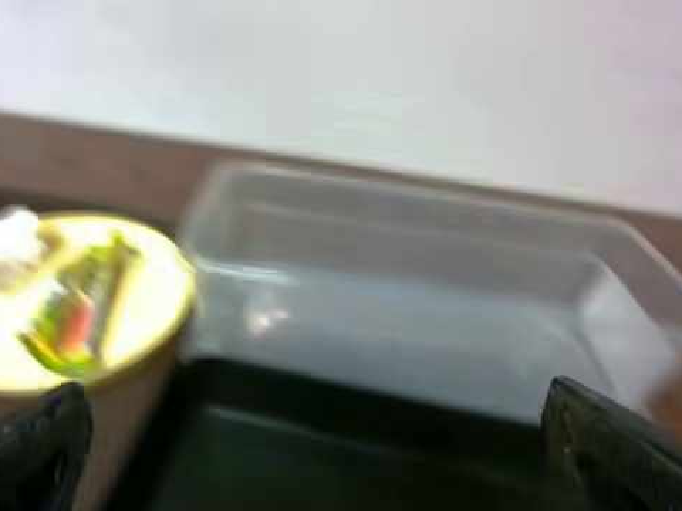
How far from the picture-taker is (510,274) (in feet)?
1.317

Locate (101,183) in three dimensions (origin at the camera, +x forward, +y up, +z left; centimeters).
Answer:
(48.9, 7.9, 26.5)

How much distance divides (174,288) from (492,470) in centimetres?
25.6

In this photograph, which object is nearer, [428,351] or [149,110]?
[428,351]

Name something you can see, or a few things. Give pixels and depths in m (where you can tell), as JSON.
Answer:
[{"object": "black tray", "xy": [353, 440], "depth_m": 0.287}, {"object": "clear tub", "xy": [426, 297]}]

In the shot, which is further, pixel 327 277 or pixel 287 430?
pixel 327 277

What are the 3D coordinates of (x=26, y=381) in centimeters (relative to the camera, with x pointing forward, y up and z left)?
(27.5, -7.9, 19.8)

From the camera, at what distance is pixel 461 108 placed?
59.1 cm

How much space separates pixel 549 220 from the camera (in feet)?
1.223

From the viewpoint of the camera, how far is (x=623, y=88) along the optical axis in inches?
22.65

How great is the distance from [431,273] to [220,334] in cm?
19.6

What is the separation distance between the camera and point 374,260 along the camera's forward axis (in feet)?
1.290

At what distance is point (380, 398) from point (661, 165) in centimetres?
57.0

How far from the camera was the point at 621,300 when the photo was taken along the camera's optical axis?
14.05 inches

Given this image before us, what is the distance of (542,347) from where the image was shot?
388mm

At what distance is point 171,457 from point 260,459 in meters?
0.051

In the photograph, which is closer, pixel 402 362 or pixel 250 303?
pixel 250 303

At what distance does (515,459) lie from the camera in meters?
0.285
